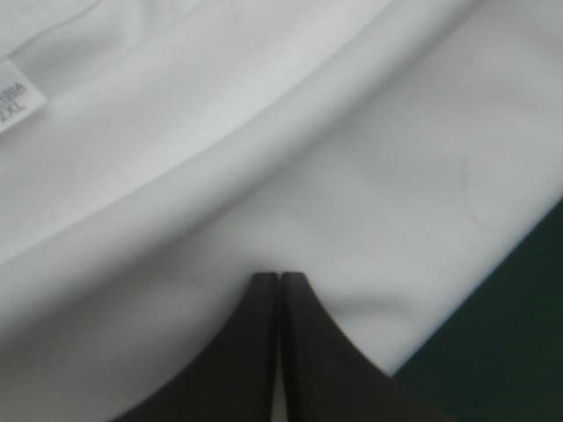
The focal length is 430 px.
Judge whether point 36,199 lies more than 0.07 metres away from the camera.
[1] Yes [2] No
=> 1
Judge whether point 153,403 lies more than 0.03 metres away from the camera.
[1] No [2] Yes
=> 2
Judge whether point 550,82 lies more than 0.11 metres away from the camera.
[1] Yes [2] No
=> 1
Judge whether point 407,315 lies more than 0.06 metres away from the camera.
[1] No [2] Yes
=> 2
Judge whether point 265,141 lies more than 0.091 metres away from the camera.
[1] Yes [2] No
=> 1
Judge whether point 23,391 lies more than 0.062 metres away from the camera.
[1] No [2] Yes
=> 2
